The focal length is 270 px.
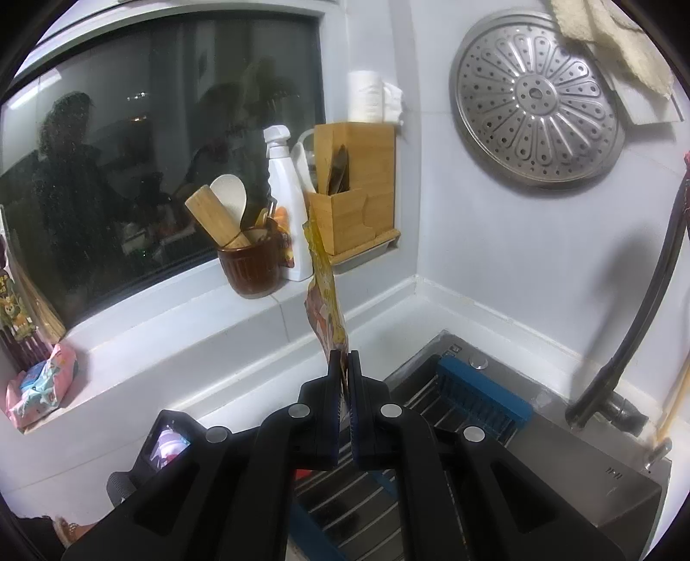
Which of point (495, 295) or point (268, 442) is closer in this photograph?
point (268, 442)

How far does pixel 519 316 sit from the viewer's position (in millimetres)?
425

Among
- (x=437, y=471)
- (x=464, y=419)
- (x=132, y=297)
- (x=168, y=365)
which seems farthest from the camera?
(x=464, y=419)

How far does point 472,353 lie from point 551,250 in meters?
0.231

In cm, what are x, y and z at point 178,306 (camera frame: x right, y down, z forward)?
(-28.7, 2.4, 39.8)

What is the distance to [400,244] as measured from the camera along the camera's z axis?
53.2 centimetres

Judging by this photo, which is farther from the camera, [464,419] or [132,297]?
[464,419]

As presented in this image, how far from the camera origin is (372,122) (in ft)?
1.211

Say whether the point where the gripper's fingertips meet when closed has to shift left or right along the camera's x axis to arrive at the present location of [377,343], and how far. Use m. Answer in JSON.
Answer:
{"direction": "right", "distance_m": 0.061}

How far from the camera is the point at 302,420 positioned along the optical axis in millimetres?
74

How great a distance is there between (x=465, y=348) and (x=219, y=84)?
2.147ft

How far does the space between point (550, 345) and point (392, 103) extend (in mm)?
517

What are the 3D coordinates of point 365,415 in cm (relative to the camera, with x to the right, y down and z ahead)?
(0.7, 4.0, 7.9)

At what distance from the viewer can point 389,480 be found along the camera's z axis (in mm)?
322

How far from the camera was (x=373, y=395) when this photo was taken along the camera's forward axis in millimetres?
90

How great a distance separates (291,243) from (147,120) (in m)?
0.338

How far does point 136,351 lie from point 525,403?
60.6 centimetres

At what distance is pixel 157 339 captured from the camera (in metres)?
0.327

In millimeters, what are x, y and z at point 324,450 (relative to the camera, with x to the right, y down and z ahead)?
(-6, 45, 67)

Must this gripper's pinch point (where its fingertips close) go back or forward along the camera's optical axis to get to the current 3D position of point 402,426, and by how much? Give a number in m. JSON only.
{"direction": "back", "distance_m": 0.060}

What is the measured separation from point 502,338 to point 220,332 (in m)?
0.501

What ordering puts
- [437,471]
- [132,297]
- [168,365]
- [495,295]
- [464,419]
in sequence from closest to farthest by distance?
[437,471]
[168,365]
[132,297]
[464,419]
[495,295]

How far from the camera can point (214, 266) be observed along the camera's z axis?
0.429 m

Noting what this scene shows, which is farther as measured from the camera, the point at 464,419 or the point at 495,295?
the point at 495,295

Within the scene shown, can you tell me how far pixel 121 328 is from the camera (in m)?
0.334

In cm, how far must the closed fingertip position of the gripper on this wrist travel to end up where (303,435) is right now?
5.9

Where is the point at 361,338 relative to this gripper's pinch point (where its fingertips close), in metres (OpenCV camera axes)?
(0.032, 0.050, 0.362)
